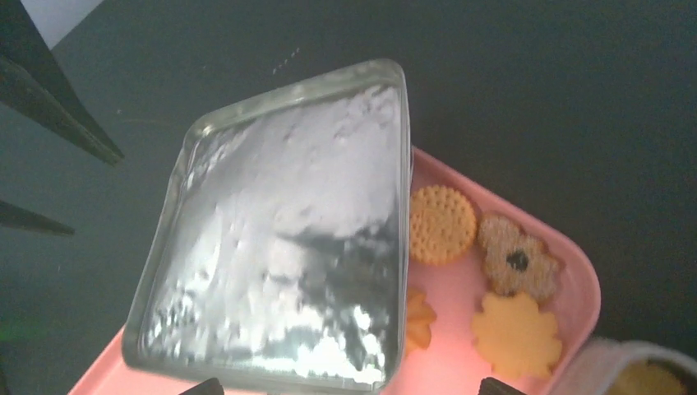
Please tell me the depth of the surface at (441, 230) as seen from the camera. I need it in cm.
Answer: 21.0 cm
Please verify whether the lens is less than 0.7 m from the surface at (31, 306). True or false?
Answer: true
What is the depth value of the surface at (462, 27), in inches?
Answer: 10.4 in
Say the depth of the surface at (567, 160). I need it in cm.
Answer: 21.5 cm
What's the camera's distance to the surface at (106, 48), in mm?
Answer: 371 mm
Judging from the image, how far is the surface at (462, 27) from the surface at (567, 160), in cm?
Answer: 12.5 cm
